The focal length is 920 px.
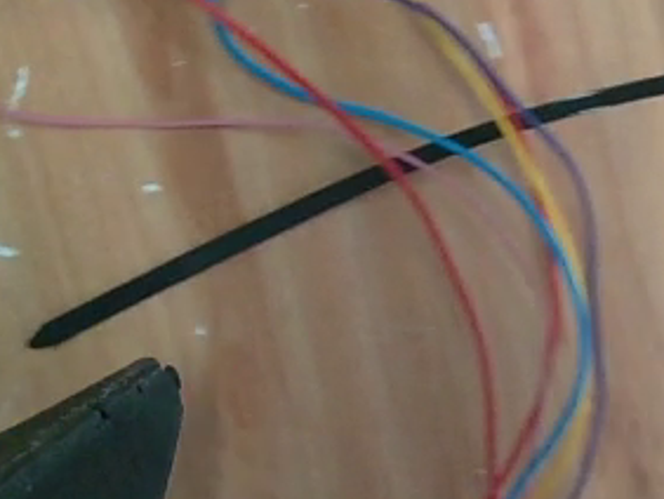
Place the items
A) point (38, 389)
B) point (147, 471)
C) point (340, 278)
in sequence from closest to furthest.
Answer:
point (147, 471)
point (38, 389)
point (340, 278)

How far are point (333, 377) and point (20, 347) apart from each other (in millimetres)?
65

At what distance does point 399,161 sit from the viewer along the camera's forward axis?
21.4 centimetres

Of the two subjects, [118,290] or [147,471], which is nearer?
[147,471]

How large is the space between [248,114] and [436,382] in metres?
0.077

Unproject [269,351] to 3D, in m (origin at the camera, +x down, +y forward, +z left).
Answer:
(0.021, 0.195, 0.013)

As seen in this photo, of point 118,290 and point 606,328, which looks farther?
point 606,328

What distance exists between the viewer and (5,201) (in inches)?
6.68

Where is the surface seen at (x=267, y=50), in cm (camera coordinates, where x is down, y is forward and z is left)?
(-4.2, 19.8, 1.3)

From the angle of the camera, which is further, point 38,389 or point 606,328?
point 606,328

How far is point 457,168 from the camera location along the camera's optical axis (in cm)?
22.4

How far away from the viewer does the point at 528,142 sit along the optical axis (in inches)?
9.32

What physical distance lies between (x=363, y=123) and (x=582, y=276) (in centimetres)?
8.0

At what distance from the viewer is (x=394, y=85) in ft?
0.704

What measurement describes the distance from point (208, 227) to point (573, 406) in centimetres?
11.4

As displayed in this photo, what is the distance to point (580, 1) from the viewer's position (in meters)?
0.250

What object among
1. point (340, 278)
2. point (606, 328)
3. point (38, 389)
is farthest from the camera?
point (606, 328)

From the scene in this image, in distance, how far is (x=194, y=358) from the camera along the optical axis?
186 millimetres

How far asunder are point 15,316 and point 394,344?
0.082m

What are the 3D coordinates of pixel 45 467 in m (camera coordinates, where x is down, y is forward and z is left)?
(0.024, 0.107, 0.032)

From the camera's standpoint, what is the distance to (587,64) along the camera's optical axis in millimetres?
250

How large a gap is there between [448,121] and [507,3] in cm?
3.9

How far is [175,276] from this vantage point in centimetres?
18.5
